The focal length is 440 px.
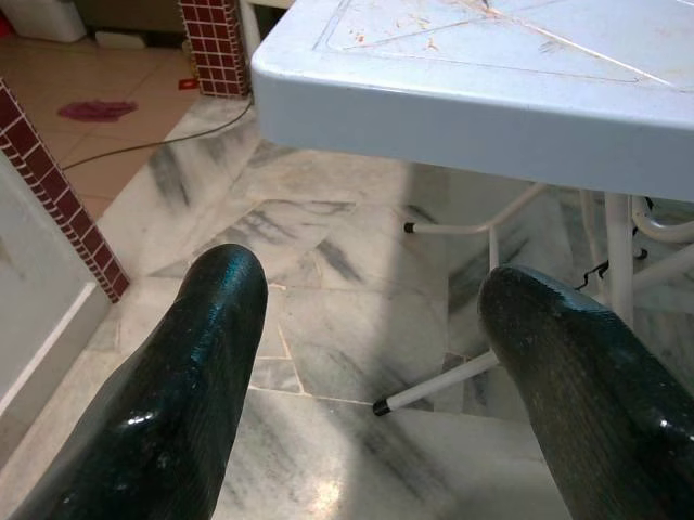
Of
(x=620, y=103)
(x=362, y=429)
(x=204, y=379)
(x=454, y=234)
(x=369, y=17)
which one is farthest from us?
(x=454, y=234)

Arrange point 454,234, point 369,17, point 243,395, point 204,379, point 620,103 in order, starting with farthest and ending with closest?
point 454,234
point 369,17
point 620,103
point 243,395
point 204,379

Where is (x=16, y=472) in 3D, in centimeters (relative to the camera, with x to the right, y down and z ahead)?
(-58.5, 37.8, 77.7)

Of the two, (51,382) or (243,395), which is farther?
(51,382)

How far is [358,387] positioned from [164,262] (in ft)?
1.869

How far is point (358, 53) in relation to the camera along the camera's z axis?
0.235 meters

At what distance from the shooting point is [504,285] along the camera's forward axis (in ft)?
0.321

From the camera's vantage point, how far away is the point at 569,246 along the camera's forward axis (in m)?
1.104

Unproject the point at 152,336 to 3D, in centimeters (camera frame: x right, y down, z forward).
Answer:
(-3.1, 1.2, 7.0)

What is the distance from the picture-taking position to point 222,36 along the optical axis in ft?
4.589

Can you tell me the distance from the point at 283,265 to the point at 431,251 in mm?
359

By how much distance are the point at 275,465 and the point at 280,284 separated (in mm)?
394

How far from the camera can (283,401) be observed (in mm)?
860

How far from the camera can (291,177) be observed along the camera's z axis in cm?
126.8

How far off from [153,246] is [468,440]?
86.0cm

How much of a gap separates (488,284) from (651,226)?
1.957ft

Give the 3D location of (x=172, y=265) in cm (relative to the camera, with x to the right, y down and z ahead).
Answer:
(-42.9, 1.7, 107.3)

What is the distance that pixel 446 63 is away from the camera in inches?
9.06

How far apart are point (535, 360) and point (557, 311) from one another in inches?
0.41

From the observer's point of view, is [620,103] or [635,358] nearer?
[635,358]

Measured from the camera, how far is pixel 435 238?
110.3 cm

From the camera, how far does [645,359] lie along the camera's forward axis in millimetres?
65

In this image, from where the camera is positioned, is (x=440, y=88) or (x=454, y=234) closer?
(x=440, y=88)
